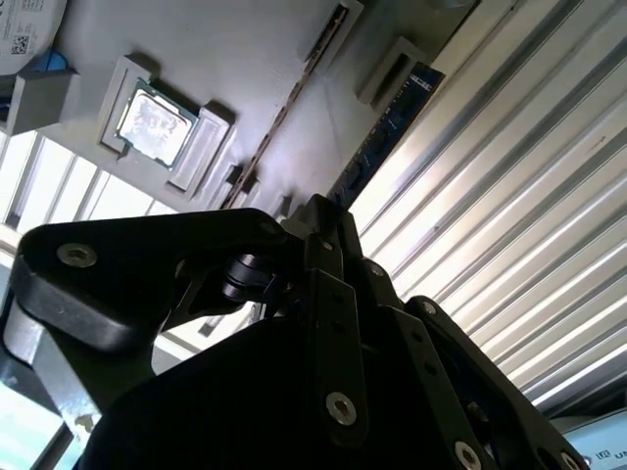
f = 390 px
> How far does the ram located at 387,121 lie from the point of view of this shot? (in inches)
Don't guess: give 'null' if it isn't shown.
5.3 in.
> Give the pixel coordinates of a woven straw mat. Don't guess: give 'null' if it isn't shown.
null
